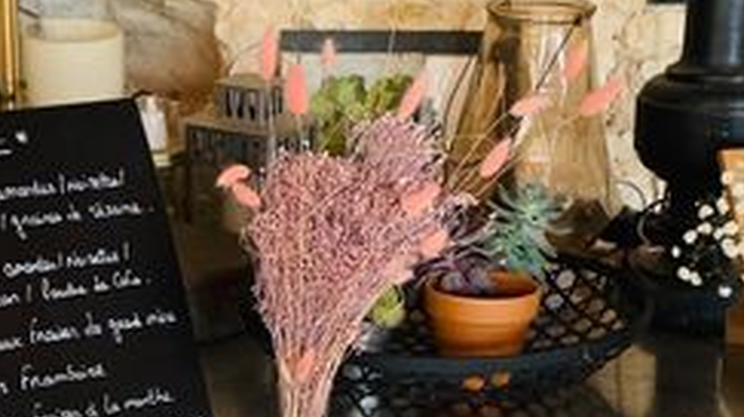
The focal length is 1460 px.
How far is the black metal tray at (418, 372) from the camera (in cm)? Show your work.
Endpoints: (338, 390), (645, 288)
Actual size ≈ 33.4 cm
Apparent size = √((645 - 338)² + (390 - 288)²) = 324 px
Depth = focal length × actual size / apparent size = 1460 × 33.4 / 324 = 150.5 cm
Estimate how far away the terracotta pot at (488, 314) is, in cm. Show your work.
Endpoints: (422, 306), (540, 306)
Actual size ≈ 11.8 cm
Apparent size = 540 - 422 = 118 px
Depth = focal length × actual size / apparent size = 1460 × 11.8 / 118 = 146.0 cm
